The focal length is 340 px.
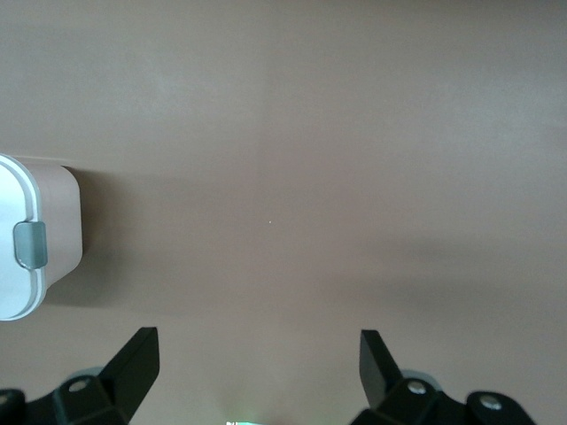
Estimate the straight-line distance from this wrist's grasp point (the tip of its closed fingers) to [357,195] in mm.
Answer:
450

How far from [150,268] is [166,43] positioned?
385mm

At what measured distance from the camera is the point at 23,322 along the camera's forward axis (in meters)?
0.650

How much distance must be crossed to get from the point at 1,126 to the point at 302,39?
529 millimetres

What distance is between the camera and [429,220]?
58.9cm

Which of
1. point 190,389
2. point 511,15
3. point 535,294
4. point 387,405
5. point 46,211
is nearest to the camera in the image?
point 387,405

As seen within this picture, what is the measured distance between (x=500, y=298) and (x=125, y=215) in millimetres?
688

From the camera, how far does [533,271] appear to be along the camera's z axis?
0.600 metres

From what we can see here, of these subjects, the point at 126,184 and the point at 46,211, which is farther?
the point at 126,184

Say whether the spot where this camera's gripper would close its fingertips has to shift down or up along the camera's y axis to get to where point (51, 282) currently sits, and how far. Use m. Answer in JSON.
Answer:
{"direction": "down", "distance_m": 0.041}

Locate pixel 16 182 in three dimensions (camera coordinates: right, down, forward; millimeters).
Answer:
(-352, -41, 443)

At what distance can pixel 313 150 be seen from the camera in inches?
22.53

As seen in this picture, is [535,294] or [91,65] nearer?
[91,65]

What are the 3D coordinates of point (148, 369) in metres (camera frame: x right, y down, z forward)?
(-0.058, 0.066, 0.145)

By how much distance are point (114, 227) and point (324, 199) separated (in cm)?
37.6

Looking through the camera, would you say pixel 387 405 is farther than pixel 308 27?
No

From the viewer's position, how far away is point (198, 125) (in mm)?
570

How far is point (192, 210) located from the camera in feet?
1.964

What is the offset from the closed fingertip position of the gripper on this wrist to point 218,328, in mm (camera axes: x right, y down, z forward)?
(-115, 156, 477)

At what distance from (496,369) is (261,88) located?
2.183 ft

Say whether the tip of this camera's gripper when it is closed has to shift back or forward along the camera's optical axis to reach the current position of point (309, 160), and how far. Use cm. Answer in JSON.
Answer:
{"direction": "forward", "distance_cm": 41.2}

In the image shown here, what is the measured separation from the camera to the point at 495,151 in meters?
0.563

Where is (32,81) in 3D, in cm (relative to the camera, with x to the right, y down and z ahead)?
(-42.2, -22.0, 56.5)

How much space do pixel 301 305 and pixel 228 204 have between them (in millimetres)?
225

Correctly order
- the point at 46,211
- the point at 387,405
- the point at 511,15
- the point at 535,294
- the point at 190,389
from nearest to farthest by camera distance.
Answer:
the point at 387,405 < the point at 46,211 < the point at 511,15 < the point at 535,294 < the point at 190,389

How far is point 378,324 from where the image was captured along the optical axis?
24.73 inches

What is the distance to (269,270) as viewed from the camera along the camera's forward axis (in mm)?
615
